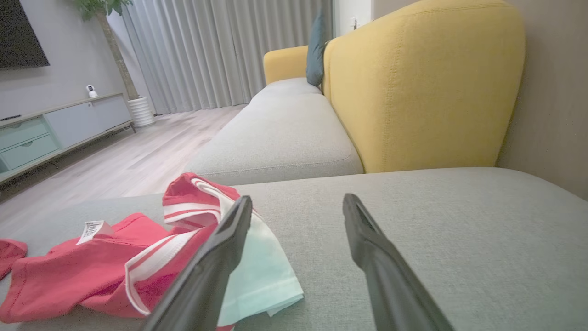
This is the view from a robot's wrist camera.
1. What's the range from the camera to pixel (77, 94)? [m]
2.416 m or so.
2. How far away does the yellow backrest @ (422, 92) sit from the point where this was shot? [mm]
It's about 467 mm away.
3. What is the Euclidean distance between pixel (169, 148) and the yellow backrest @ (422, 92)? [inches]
I get 84.0 in.
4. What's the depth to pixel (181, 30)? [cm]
Around 322.0 cm.
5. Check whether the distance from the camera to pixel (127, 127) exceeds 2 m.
yes
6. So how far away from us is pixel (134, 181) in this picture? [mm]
1501 mm from the camera.
